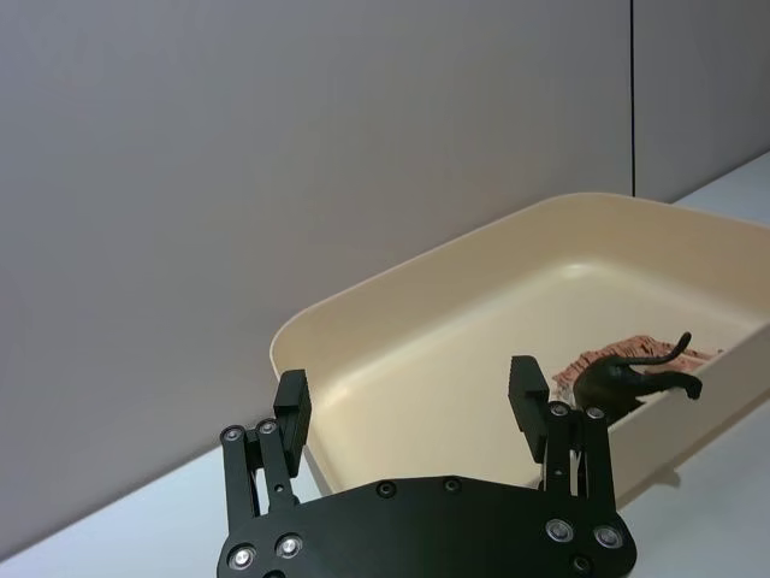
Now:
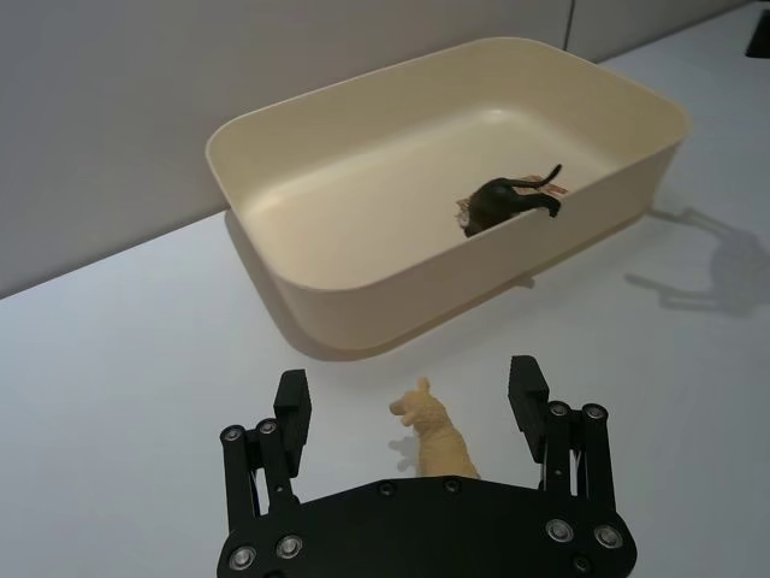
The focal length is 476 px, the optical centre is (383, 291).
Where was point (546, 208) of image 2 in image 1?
[682, 389]
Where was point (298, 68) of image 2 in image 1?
[362, 254]
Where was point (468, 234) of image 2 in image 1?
hidden
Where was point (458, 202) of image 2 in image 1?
[555, 378]
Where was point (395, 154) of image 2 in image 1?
[471, 326]
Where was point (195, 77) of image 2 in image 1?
[260, 278]
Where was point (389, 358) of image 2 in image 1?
out of view
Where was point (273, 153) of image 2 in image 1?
[341, 341]
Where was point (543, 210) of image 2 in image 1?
[678, 391]
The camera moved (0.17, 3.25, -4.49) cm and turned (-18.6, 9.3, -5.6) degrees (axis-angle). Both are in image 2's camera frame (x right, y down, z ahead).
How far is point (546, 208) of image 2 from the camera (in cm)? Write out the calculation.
Match in image 1: (682, 389)
Lens distortion: small
Corrected for the turn = (682, 389) rotated by (18.6, -9.3, 5.6) degrees = (576, 254)
Parallax in y = 254 - 208 = 46 px
Pixels from centre = 254 - 291 = -37 px
Depth = (focal length · move down - pixels from centre · move ahead) / parallax = (476 · 3.25 - (-37) · (-4.49)) / 46 = (1547 - 166.13) / 46 = 1380.87 / 46 = 30.0 cm
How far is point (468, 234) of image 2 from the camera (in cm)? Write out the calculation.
Match in image 1: hidden, so can't triangulate
Depth ≈ 37.6 cm
